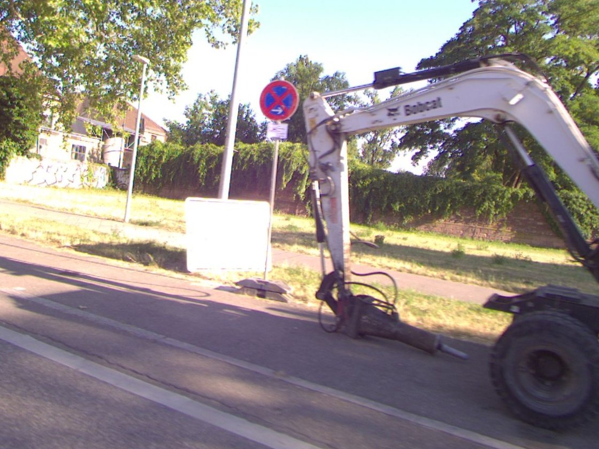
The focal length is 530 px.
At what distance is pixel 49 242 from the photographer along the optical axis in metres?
10.1

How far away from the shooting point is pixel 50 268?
25.8 ft

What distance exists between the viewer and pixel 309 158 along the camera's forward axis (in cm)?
640

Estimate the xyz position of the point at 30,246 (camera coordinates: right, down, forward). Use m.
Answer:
(-5.12, 0.40, 9.63)

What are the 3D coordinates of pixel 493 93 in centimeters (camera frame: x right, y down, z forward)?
(194, -127, 547)

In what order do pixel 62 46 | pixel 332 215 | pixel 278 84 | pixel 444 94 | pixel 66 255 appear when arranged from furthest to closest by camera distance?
pixel 62 46 → pixel 66 255 → pixel 278 84 → pixel 332 215 → pixel 444 94

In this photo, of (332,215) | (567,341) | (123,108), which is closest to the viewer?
(567,341)

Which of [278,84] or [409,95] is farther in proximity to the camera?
[278,84]

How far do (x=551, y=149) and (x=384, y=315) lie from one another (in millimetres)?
3010

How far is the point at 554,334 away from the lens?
13.9ft

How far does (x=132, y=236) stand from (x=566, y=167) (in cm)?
973

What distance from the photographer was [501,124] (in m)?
5.52

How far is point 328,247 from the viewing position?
20.2 feet

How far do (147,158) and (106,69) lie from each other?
18.9 metres

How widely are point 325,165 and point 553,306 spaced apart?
276 centimetres

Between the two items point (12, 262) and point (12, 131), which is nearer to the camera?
point (12, 262)

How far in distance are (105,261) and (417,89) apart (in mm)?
6033

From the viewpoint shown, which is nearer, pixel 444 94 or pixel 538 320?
pixel 538 320

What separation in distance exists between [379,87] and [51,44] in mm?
7207

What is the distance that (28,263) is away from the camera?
316 inches

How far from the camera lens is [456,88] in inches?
222

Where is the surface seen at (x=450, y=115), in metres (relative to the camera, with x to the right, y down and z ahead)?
(1.55, -1.09, 5.60)

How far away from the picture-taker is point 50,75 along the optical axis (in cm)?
2136
